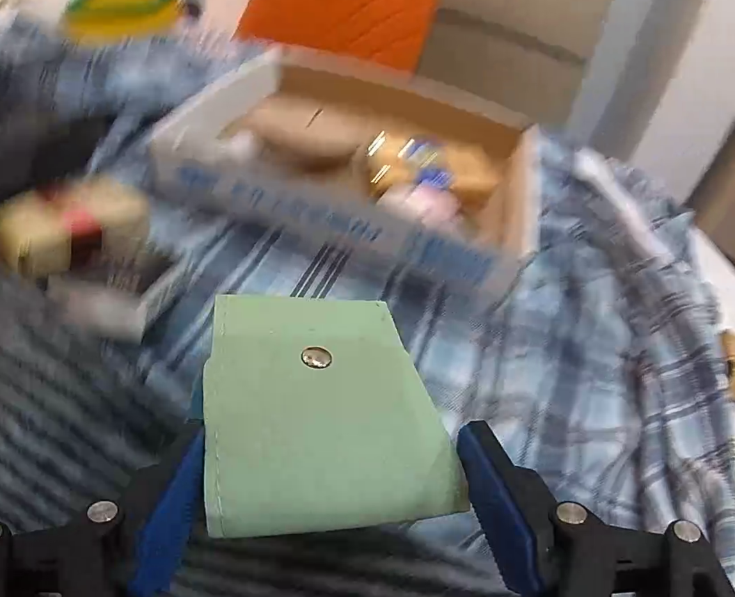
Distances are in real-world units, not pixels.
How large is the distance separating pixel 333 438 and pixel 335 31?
681 millimetres

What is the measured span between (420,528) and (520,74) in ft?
3.54

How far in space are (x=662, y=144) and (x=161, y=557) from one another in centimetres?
135.8

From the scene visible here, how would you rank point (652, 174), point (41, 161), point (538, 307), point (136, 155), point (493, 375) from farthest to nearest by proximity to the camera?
point (652, 174) > point (136, 155) > point (538, 307) > point (493, 375) > point (41, 161)

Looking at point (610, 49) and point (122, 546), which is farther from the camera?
point (610, 49)

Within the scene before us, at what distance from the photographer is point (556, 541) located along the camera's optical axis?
6.8cm

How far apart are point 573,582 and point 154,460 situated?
143mm

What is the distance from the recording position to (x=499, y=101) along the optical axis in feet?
3.28

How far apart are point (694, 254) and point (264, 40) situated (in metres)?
0.74

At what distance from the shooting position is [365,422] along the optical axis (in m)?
0.12

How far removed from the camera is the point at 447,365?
21.5cm

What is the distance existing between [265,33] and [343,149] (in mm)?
558

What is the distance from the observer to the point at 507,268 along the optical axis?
0.22 m

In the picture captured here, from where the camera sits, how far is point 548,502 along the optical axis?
7.8 cm

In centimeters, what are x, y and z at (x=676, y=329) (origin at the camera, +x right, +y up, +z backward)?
(20.7, -1.8, -23.0)

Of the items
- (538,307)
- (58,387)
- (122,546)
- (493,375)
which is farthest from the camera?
(538,307)

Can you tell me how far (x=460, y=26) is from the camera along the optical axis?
2.901 feet

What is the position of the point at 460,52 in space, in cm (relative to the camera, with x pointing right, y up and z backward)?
(24.3, 62.0, -93.5)

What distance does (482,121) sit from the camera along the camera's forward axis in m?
0.34

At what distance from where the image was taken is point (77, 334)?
0.485 ft

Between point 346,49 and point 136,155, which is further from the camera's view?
point 346,49

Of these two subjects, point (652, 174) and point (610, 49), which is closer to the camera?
point (652, 174)

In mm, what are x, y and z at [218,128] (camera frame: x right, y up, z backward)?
(-116, 137, -308)
